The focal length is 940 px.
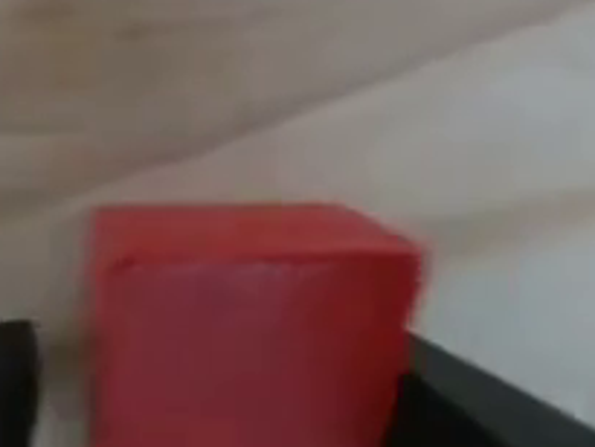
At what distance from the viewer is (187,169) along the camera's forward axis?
10.7 centimetres

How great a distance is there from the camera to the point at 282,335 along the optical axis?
0.087 metres

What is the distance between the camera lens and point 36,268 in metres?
0.103

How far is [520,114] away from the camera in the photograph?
0.392ft

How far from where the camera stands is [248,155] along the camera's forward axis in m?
0.109

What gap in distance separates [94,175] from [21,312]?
0.058 feet

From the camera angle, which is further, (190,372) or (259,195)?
(259,195)

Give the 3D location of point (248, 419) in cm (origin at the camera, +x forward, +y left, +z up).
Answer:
(9.0, 0.5, -1.8)

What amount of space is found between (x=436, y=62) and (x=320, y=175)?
0.019 meters

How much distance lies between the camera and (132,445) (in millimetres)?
88

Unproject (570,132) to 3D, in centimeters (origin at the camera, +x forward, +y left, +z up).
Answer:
(12.2, -3.2, 1.1)

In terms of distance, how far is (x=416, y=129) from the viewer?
0.115 meters

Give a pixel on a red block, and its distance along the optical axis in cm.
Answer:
(242, 404), 8.9 cm

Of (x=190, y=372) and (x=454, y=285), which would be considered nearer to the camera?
(x=190, y=372)

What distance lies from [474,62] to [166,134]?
0.124 ft

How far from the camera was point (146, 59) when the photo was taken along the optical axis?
103 millimetres

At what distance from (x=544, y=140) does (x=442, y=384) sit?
0.043 m
